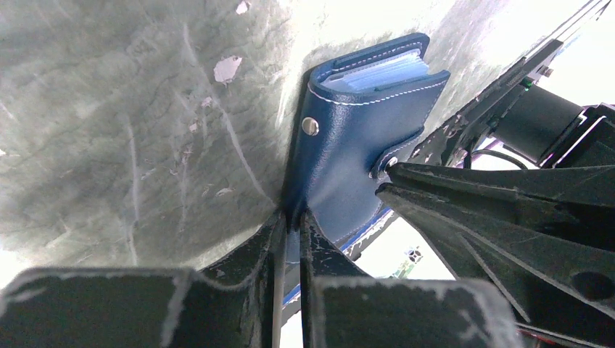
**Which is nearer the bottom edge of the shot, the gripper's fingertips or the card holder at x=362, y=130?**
the gripper's fingertips

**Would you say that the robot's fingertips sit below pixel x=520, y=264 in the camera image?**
no

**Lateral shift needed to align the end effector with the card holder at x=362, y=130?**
right by 2.8 centimetres

